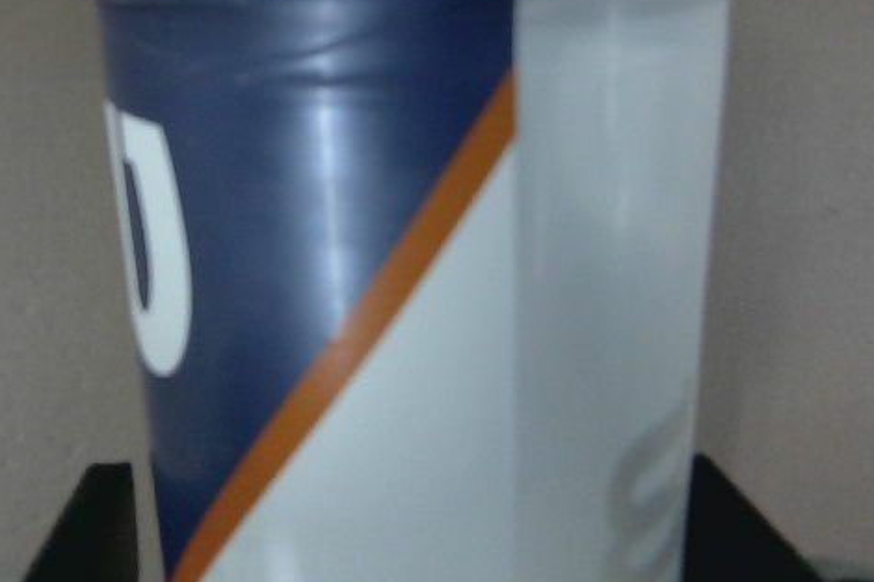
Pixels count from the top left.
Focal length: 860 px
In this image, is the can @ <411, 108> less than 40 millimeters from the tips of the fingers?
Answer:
no
